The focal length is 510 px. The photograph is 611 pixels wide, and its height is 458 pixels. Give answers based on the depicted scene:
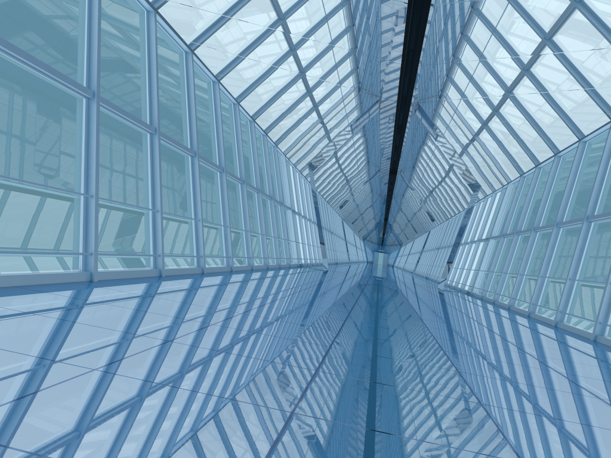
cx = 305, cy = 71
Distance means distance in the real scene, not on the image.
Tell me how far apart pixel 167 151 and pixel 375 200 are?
13.8 metres

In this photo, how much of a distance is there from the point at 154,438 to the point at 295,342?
2.46 metres

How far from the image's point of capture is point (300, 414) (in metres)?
2.33

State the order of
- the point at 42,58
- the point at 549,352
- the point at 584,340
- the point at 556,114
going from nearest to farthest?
the point at 549,352 < the point at 584,340 < the point at 556,114 < the point at 42,58

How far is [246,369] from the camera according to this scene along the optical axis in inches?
117

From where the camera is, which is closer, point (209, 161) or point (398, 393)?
point (398, 393)

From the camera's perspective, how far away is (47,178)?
37.5 meters

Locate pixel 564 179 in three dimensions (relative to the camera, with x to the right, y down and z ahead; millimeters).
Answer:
(15197, 6322, 29680)

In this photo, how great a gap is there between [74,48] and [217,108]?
35017 millimetres

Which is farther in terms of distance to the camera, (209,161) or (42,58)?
(42,58)

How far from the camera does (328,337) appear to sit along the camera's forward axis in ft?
14.9

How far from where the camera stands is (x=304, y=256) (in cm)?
2131

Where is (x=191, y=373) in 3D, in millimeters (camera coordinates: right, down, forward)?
(-617, 1627, 2726)

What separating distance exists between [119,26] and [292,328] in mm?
41856

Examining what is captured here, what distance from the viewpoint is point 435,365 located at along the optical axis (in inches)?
159

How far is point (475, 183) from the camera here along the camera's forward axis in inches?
803

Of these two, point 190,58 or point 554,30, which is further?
point 190,58

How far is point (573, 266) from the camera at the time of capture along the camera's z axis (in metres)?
10.6

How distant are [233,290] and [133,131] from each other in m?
30.3

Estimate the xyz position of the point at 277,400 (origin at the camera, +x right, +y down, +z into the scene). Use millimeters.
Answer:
(-139, 1617, 2484)

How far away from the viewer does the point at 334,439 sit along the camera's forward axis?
6.82 ft

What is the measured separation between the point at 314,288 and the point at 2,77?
140 ft

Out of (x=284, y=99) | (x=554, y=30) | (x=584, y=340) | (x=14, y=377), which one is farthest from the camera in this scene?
(x=284, y=99)
